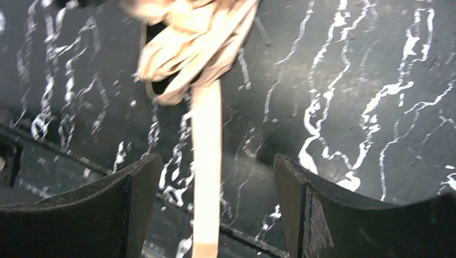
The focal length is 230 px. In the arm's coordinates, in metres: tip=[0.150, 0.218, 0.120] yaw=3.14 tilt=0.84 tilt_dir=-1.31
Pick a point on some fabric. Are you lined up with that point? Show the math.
Fabric: pixel (193, 48)
Spot straight below the gripper: (247, 140)
Error right in the image ≈ -0.042 m
Error up in the image ≈ 0.090 m
Image right, in the arm's axes = (cos(yaw), sin(yaw)) = (cos(3.14), sin(3.14)) = (-1.000, 0.002)
Image up, in the arm's axes = (-sin(yaw), cos(yaw)) = (-0.002, -1.000)
Move = error right × image right + error up × image up = -0.042 × (-1.000, 0.002) + 0.090 × (-0.002, -1.000) = (0.042, -0.090) m
New position = tip + move = (0.150, 0.218) + (0.042, -0.090) = (0.192, 0.128) m
Distance to move = √(0.042² + (-0.090)²) = 0.099 m
Lined up (within 0.02 m)? 0.099 ≥ 0.02, so no
